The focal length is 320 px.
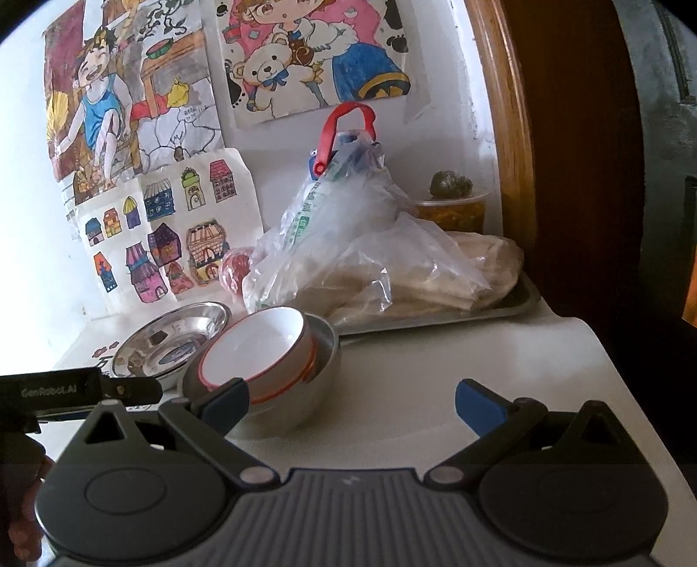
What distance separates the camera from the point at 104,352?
40.2 centimetres

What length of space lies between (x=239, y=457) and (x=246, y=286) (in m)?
0.283

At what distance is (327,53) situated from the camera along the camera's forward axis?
0.363m

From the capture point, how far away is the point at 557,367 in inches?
8.09

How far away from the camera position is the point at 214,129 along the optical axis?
40.3 centimetres

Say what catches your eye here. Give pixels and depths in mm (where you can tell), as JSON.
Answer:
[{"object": "metal tray", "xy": [519, 301], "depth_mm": 276}, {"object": "crumpled clear plastic bag", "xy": [349, 244]}]

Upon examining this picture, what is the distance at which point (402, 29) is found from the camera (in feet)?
1.134

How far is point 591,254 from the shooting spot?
0.359 m

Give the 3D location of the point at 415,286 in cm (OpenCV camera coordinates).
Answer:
(5.7, -1.4, 28.8)

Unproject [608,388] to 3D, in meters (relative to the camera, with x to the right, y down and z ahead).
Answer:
(0.186, 0.062, 0.172)

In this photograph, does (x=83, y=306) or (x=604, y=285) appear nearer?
(x=604, y=285)

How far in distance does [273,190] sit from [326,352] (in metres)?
0.324

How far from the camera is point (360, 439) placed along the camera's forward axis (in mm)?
202

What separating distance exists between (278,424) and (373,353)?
0.118m

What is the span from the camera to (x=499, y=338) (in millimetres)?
254

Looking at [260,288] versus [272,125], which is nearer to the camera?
[260,288]

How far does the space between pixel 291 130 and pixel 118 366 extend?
0.393 m

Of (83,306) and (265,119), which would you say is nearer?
(265,119)
